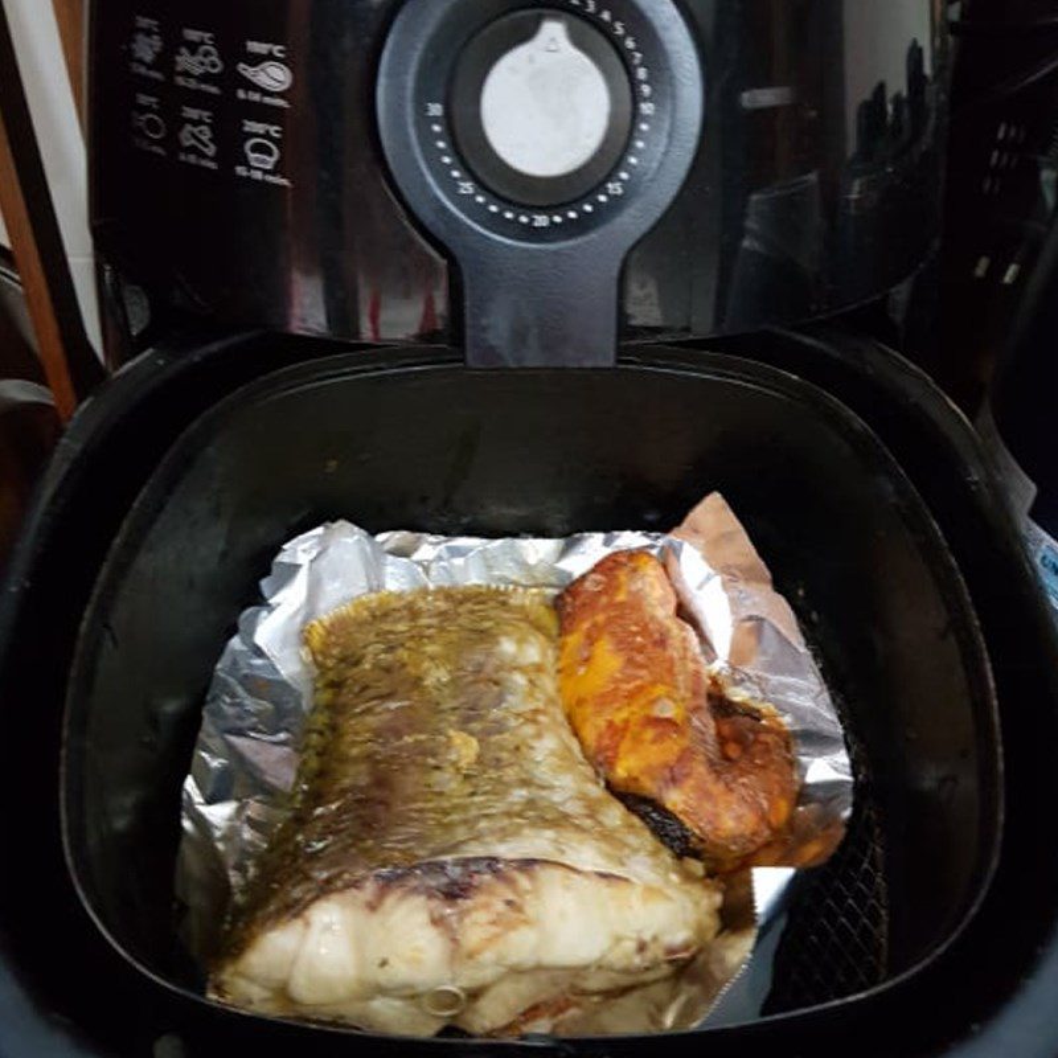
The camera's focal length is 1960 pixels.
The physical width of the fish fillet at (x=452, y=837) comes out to 9.8cm.
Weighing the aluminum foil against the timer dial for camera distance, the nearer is the timer dial.
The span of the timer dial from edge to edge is 4.1cm.
